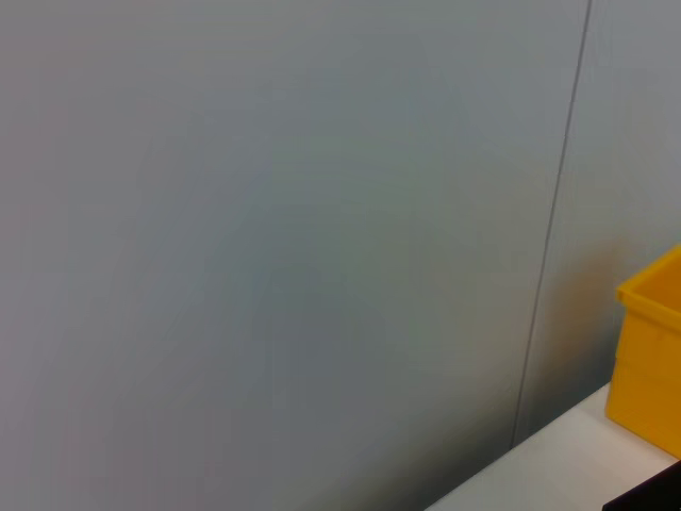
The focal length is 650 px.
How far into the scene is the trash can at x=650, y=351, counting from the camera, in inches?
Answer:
It's about 17.0 inches away.
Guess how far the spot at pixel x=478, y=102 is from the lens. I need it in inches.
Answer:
That's 13.2 inches.
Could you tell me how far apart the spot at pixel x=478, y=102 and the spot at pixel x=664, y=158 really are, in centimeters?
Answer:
Around 27.6 centimeters.
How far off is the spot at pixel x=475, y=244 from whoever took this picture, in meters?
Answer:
That's 0.388 meters.
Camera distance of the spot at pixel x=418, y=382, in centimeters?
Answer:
Looks like 40.8 centimeters.
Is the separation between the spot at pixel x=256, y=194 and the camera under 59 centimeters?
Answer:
yes
